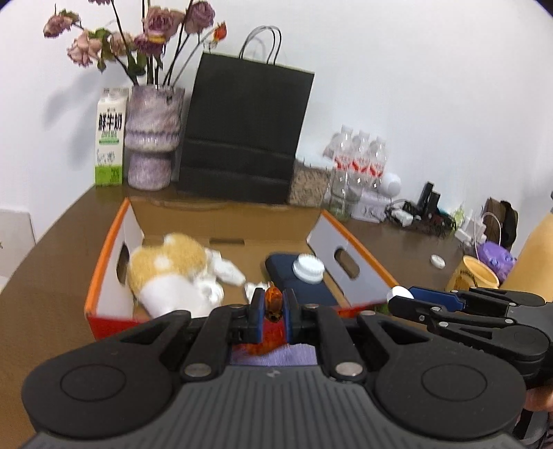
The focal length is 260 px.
Give me the depth of the plush toy at pixel (169, 266). I need it in centimeters. Round it. Format: JSON Answer: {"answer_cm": 26}
Give the depth of the black paper bag at pixel (241, 137) relative to the camera. I need it in centimeters. Round it. Format: JSON Answer: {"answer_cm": 54}
What's the depth to the white-capped jar at pixel (309, 268) (centimeters)? Round it. Format: JSON Answer: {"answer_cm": 32}
whats closer to the camera the orange cardboard box at pixel (103, 272) or the milk carton at pixel (110, 137)
Format: JSON Answer: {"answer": "orange cardboard box"}
Seen from the camera, which is farther off, the vase at pixel (151, 137) or the spot at pixel (162, 185)? Format: JSON Answer: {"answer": "spot at pixel (162, 185)"}
Depth estimate for the spot at pixel (125, 138), please. I need it in centimeters. Round it. Format: JSON Answer: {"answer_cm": 48}
Work out how far the spot at pixel (408, 267) is from the camera's viewpoint. I need it in centimeters. Round it. Format: JSON Answer: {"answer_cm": 48}
